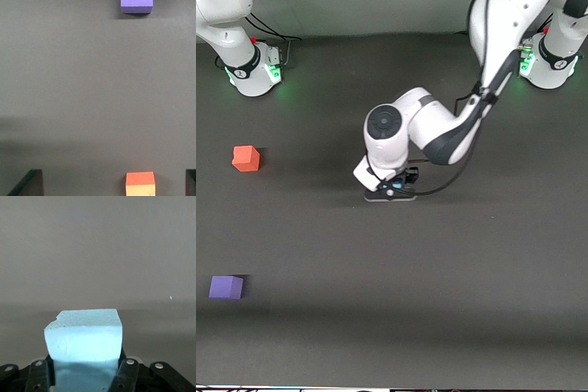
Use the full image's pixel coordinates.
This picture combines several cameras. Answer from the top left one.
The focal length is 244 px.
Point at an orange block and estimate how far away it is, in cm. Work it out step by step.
Location: (141, 192)
Edges: (126, 193), (156, 192)
Size in the image = √((156 − 126)² + (193 − 192)²) = 30 px
Actual size ≈ 6.3 cm
Depth = focal length × actual size / size in the image = 244 × 6.3 / 30 = 51.2 cm
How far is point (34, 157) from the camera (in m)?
0.560
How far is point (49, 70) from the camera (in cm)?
53.9
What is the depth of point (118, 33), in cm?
52.8
